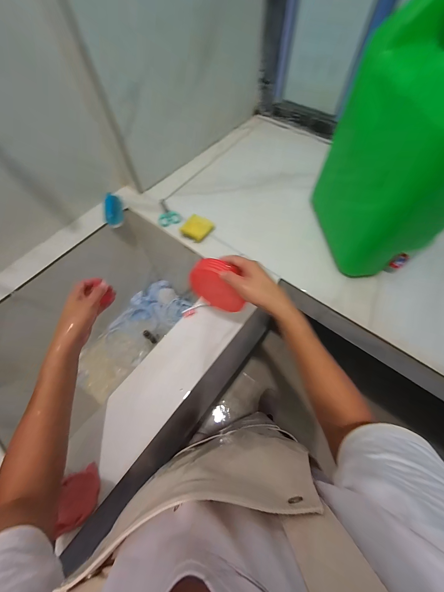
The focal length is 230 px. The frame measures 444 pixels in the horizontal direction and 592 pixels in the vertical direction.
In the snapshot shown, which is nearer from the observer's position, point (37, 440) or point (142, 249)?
point (37, 440)

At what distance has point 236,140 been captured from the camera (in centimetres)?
87.3

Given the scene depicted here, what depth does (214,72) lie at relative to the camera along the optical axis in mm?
726

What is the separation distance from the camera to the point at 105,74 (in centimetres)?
50.7

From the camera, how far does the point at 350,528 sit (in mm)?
164

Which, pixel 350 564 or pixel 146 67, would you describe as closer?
pixel 350 564

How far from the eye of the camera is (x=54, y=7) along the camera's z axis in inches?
16.50

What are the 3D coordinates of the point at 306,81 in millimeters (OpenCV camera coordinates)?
(291, -736, 782)

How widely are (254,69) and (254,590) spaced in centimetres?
119.5

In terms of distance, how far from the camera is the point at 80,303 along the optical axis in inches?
14.99

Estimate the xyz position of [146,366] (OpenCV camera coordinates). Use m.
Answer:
(-0.168, 0.155, 0.502)

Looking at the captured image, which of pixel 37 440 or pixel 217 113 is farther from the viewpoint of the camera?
pixel 217 113

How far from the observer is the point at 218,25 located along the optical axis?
2.123 ft

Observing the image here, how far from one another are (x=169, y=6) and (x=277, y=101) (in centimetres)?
46.7

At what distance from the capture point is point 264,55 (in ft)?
2.59

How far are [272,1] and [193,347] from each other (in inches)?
41.20

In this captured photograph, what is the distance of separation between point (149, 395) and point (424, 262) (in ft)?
2.39

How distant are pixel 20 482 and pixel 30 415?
0.08 metres

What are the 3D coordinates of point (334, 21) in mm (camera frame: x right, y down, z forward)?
(325, -794, 659)

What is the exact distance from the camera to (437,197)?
37.6cm

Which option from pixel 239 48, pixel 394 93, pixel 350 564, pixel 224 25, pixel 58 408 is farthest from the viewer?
pixel 239 48

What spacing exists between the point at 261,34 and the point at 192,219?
2.228 feet

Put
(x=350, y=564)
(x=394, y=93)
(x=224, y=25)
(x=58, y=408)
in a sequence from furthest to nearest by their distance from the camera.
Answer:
(x=224, y=25) > (x=394, y=93) > (x=58, y=408) > (x=350, y=564)
